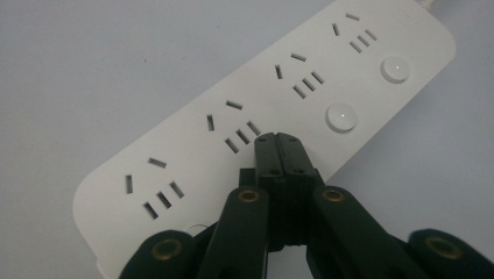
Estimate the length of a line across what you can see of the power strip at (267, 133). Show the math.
True size ≈ 20.0 cm
Opposite edges: (95, 253), (434, 18)
Apparent size = √((434 − 95)² + (253 − 18)²) = 412 px
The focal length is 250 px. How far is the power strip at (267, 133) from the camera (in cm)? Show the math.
Depth = focal length × true size ÷ apparent size = 250 × 20.0 ÷ 412 = 12.1 cm
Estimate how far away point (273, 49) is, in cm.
12.7
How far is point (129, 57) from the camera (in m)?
0.154
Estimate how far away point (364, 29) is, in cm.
13.4
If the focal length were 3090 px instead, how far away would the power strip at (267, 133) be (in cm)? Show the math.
Depth = focal length × true size ÷ apparent size = 3090 × 20.0 ÷ 412 = 150.0 cm
